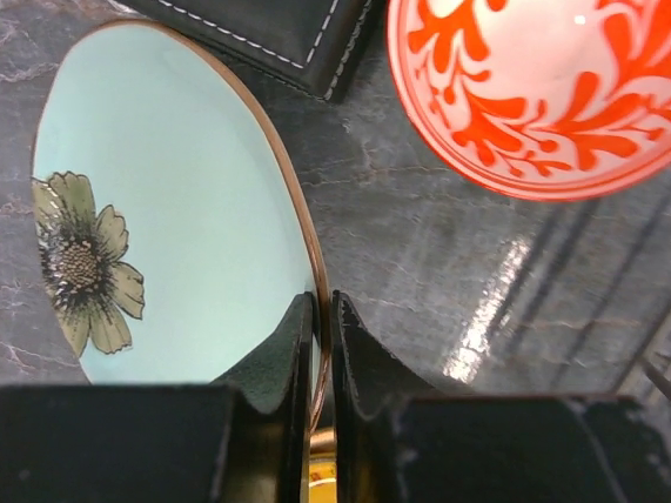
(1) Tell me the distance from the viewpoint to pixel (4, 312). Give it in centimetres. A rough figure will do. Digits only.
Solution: 27
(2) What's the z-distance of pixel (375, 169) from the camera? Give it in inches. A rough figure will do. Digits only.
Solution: 9
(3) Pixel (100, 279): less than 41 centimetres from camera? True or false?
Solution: true
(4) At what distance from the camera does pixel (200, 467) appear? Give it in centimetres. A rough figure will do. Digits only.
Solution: 3
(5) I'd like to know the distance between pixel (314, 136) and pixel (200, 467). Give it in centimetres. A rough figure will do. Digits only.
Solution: 20
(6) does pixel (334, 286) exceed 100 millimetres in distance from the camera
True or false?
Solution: true
